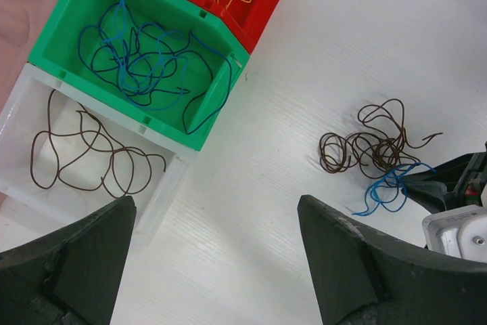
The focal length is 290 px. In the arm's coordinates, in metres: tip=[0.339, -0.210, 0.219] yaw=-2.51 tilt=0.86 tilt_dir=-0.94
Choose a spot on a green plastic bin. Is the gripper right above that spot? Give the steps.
Green plastic bin: at (176, 13)
Going straight down, the gripper lands at: (218, 174)
Gap right in the image: about -0.039 m
Gap up in the image: about 0.161 m
Image right, in the arm's axes = (cos(yaw), sin(yaw)) = (cos(-2.51), sin(-2.51)) = (-0.807, -0.590)
Image up, in the arm's axes = (-sin(yaw), cos(yaw)) = (0.590, -0.807)
Move = gap right * image right + gap up * image up = -0.039 * (-0.807, -0.590) + 0.161 * (0.590, -0.807) = (0.126, -0.107) m
Target = tip + move = (0.339, -0.210) + (0.126, -0.107) = (0.465, -0.317) m
Length of the move = sqrt(0.126^2 + (-0.107)^2) = 0.165 m
Lined up (within 0.02 m)? 0.165 >= 0.02, so no
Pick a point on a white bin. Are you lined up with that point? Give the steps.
White bin: at (1, 168)
Going straight down, the gripper lands at: (218, 174)
Gap right in the image: about -0.214 m
Gap up in the image: about 0.012 m
Image right, in the arm's axes = (cos(yaw), sin(yaw)) = (cos(-2.51), sin(-2.51)) = (-0.807, -0.590)
Image up, in the arm's axes = (-sin(yaw), cos(yaw)) = (0.590, -0.807)
Move = gap right * image right + gap up * image up = -0.214 * (-0.807, -0.590) + 0.012 * (0.590, -0.807) = (0.180, 0.117) m
Target = tip + move = (0.339, -0.210) + (0.180, 0.117) = (0.519, -0.093) m
Length of the move = sqrt(0.180^2 + 0.117^2) = 0.215 m
Lined up (within 0.02 m)? 0.215 >= 0.02, so no
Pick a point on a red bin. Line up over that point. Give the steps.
Red bin: at (243, 13)
Going straight down, the gripper lands at: (218, 174)
Gap right in the image: about 0.028 m
Gap up in the image: about 0.174 m
Image right, in the arm's axes = (cos(yaw), sin(yaw)) = (cos(-2.51), sin(-2.51)) = (-0.807, -0.590)
Image up, in the arm's axes = (-sin(yaw), cos(yaw)) = (0.590, -0.807)
Move = gap right * image right + gap up * image up = 0.028 * (-0.807, -0.590) + 0.174 * (0.590, -0.807) = (0.080, -0.157) m
Target = tip + move = (0.339, -0.210) + (0.080, -0.157) = (0.419, -0.367) m
Length of the move = sqrt(0.080^2 + (-0.157)^2) = 0.176 m
Lined up to begin with (within 0.02 m)? 0.176 >= 0.02, so no
